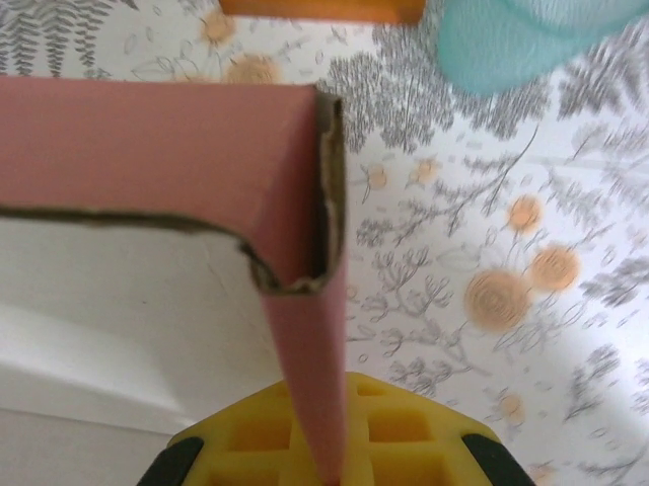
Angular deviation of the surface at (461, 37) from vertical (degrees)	8°
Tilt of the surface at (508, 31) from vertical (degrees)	4°
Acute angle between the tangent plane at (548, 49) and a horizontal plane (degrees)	87°
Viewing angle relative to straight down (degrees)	1°
